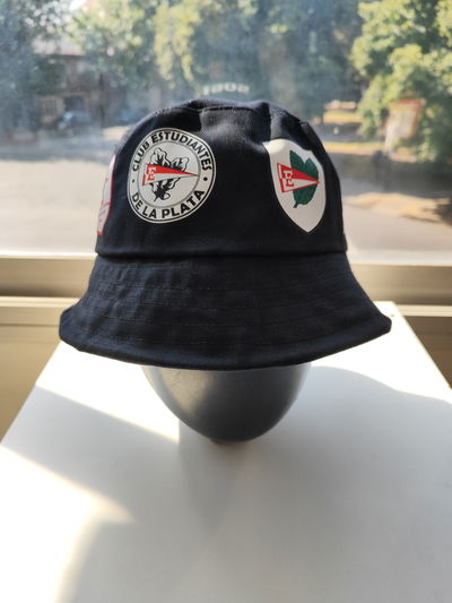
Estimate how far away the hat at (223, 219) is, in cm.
32.3
